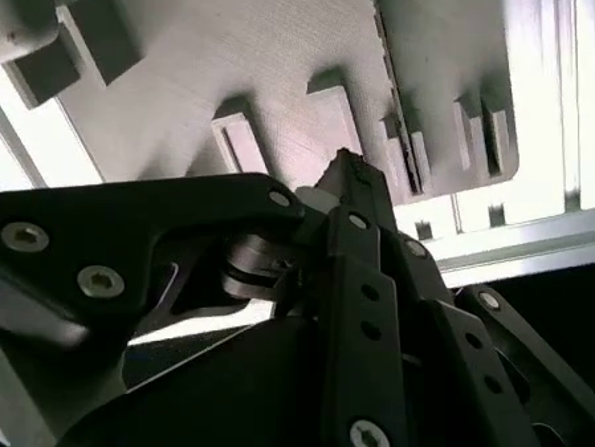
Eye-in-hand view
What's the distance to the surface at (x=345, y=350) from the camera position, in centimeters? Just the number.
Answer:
7.9
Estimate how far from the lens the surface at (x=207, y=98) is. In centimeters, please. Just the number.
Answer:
25.1
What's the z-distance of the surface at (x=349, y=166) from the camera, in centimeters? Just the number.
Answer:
15.8
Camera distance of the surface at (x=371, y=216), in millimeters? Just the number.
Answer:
134
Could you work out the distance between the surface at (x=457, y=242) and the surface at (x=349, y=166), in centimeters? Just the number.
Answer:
15.5
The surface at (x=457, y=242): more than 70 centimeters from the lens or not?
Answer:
No.
